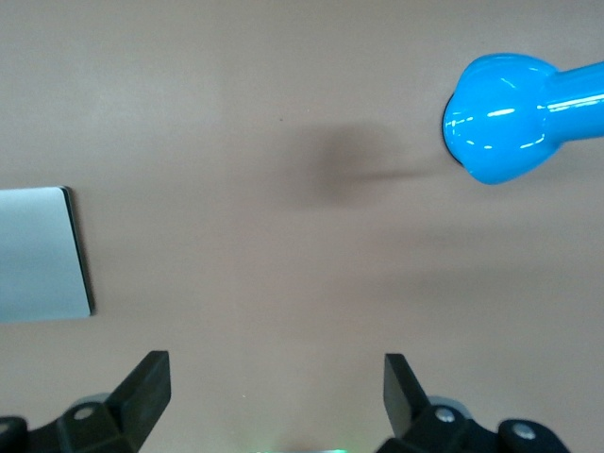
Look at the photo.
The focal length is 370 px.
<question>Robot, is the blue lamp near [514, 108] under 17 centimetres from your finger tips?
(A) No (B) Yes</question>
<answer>A</answer>
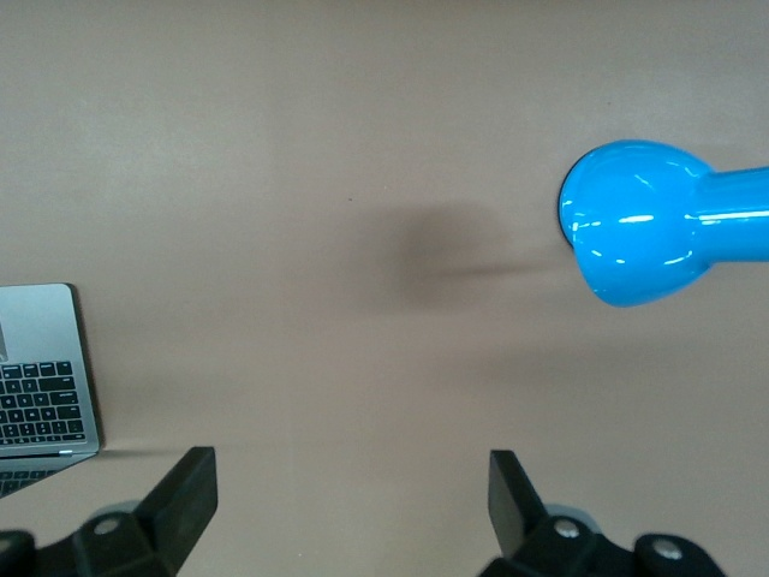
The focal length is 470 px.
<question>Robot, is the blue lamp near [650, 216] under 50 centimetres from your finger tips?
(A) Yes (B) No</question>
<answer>A</answer>
